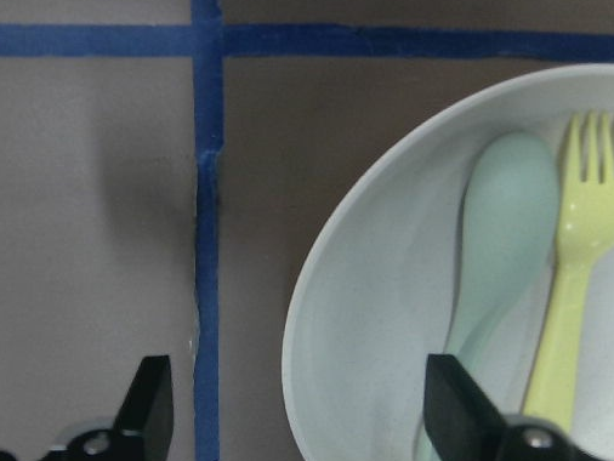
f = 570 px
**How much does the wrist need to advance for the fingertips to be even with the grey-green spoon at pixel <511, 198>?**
49mm

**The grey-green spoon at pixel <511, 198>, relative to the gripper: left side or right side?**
right

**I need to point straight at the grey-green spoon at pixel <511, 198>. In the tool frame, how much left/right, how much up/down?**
75mm to the right / 45mm up

